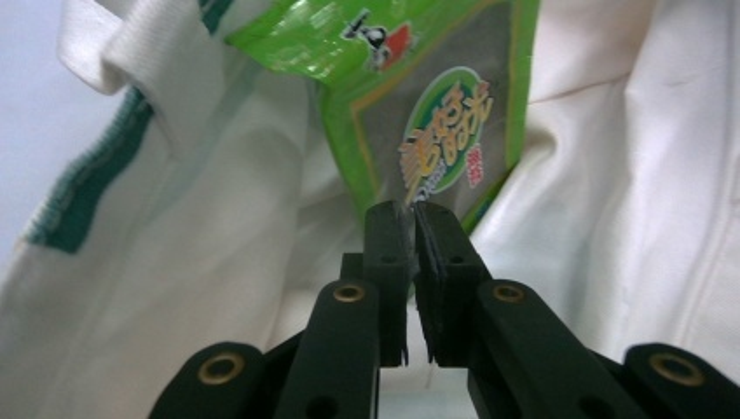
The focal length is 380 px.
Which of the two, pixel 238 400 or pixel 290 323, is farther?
pixel 290 323

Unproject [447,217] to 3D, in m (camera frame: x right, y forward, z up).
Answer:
(0.020, 0.097, -0.002)

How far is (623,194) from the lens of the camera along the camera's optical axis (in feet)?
0.538

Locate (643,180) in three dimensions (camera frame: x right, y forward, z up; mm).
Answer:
(121, 165, 12)

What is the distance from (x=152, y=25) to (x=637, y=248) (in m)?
0.180

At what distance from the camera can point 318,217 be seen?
0.636ft

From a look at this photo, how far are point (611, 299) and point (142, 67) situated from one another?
0.559ft

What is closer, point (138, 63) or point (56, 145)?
point (138, 63)

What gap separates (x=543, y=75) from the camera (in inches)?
8.29

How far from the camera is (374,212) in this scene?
0.104m

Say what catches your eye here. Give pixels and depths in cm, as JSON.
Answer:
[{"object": "green pouch", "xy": [419, 105], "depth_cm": 12.9}]

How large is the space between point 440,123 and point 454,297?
0.083 metres

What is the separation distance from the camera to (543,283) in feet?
0.563

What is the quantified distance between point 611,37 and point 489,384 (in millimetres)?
246

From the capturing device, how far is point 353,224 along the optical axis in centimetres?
19.9

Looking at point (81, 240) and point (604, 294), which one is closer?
point (81, 240)

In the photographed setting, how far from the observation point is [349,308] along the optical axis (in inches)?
2.66

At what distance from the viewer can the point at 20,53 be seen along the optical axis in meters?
0.220
